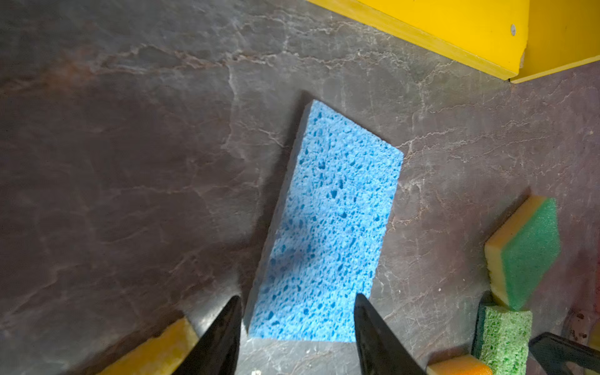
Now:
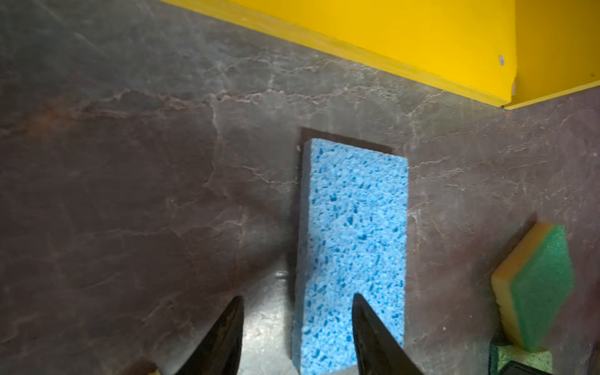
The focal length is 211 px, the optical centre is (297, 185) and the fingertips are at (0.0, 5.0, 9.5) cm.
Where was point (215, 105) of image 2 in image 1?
[231, 65]
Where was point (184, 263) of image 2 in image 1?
[205, 221]
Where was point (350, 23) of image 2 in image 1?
out of view
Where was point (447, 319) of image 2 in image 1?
[443, 282]
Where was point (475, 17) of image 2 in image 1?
out of view
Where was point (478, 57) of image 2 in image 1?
[490, 25]
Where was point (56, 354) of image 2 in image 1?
[93, 299]
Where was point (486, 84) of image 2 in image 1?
[496, 55]
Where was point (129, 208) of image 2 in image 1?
[152, 166]
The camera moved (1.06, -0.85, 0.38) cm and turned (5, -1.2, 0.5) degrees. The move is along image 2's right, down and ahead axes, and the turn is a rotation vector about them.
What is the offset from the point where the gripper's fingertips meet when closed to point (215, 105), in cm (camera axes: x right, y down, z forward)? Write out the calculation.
In image 1: (231, 65)
Lens distortion: small
With the camera's turn undone = (231, 65) rotated by (-5, 1.2, -0.5) degrees = (238, 89)
Parallax in x = 238 − 215 = 23 px
Pixels from centre = 238 − 297 = -59 px
Depth = (focal length × move right − pixels from centre × move ahead) ÷ parallax = (211 × 1.06 − (-59) × 0.38) ÷ 23 = (223.66 − (-22.42)) ÷ 23 = 246.08 ÷ 23 = 10.7 cm
Right of the camera ≈ -4.2 cm
Down from the camera ≈ -3.8 cm
Offset = (right, down, depth) − fingertips = (-4.2, -3.8, 10.7) − (0.0, 5.0, 9.5) = (-4.2, -8.8, 1.2) cm
Between the fingers? no
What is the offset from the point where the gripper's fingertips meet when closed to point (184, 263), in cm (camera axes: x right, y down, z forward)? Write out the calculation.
In image 1: (205, 221)
Lens distortion: small
With the camera's turn undone = (205, 221) rotated by (-5, 1.2, -0.5) degrees = (209, 241)
Parallax in x = 209 − 184 = 25 px
Pixels from centre = 209 − 297 = -88 px
Depth = (focal length × move right − pixels from centre × move ahead) ÷ parallax = (211 × 1.06 − (-88) × 0.38) ÷ 25 = (223.66 − (-33.44)) ÷ 25 = 257.1 ÷ 25 = 10.3 cm
Right of the camera ≈ -5.5 cm
Down from the camera ≈ 3.5 cm
Offset = (right, down, depth) − fingertips = (-5.5, 3.5, 10.3) − (0.0, 5.0, 9.5) = (-5.5, -1.5, 0.8) cm
Between the fingers? no
